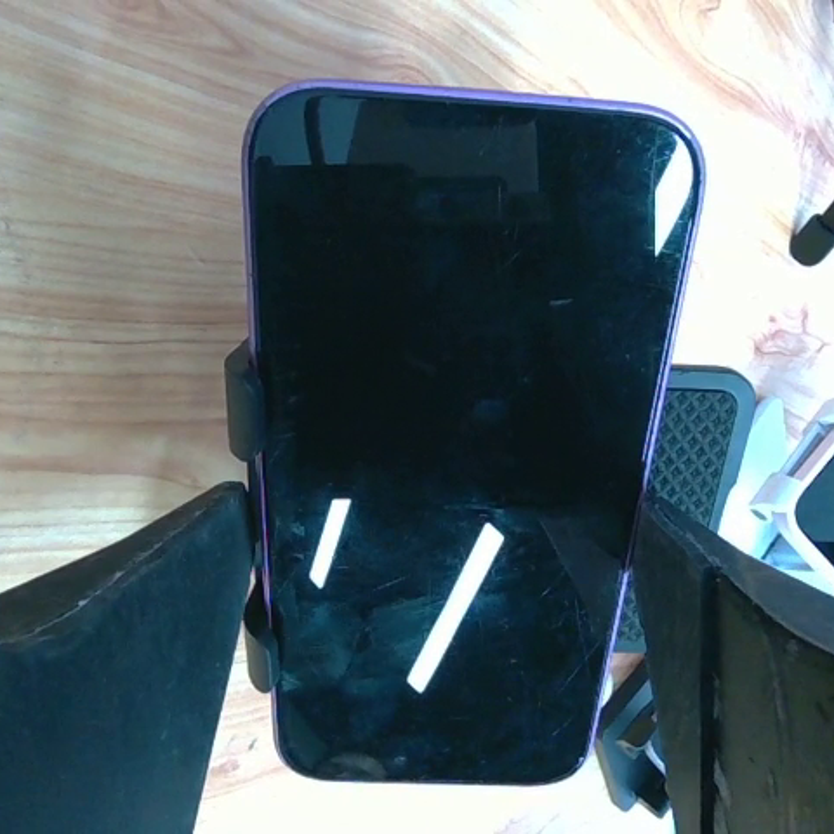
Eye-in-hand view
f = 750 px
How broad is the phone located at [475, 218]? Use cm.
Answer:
About 6.4 centimeters.
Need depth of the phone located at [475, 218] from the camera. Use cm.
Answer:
About 11.0 centimeters.
